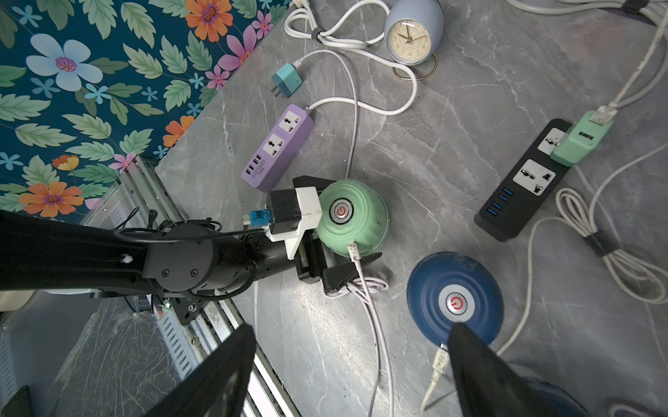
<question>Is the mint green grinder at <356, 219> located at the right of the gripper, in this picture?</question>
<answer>Yes</answer>
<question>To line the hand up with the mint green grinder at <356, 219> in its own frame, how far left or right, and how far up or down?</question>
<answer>Go 1.1 cm right and 4.8 cm down.</answer>
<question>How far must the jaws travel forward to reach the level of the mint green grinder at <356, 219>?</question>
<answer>17.1 cm along the approach axis.</answer>
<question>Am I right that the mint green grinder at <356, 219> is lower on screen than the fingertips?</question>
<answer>No.</answer>
